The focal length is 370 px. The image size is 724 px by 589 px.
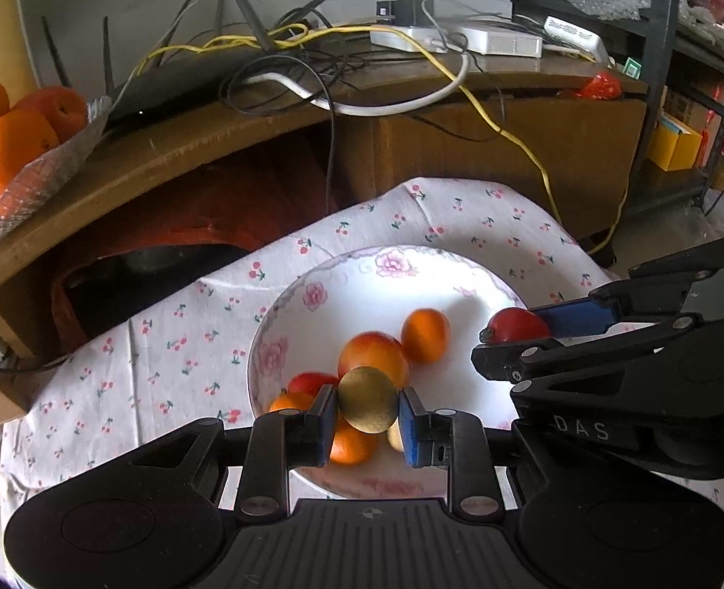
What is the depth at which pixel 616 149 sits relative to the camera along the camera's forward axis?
411 millimetres

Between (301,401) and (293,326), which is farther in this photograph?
(293,326)

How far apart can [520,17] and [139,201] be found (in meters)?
0.741

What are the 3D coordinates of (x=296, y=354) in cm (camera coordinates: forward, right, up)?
(24.1, -4.3, -3.9)

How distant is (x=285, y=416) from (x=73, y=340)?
1.074ft

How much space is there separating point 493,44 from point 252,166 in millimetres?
332

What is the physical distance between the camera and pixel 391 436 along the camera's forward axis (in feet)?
0.616

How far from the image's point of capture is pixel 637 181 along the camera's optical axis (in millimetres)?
634

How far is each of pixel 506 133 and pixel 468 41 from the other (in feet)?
0.656

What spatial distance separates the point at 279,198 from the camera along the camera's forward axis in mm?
408

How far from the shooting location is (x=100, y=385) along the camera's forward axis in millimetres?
250

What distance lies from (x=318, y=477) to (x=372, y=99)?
0.266m

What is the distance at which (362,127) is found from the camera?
34.8 centimetres

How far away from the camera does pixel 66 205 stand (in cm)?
19.8

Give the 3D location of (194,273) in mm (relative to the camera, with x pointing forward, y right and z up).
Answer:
(353, -170, 22)

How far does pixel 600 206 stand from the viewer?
0.467 m

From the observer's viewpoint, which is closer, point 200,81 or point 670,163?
point 200,81

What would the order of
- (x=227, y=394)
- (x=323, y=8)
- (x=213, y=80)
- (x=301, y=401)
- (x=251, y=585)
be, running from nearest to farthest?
(x=251, y=585) < (x=301, y=401) < (x=227, y=394) < (x=213, y=80) < (x=323, y=8)

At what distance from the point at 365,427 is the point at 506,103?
333 millimetres

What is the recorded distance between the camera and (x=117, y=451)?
21.0cm

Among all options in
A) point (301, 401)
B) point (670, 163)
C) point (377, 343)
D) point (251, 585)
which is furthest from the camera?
point (670, 163)

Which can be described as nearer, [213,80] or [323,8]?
[213,80]

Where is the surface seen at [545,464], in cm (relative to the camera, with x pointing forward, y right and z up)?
(6.7, 3.9, -3.6)
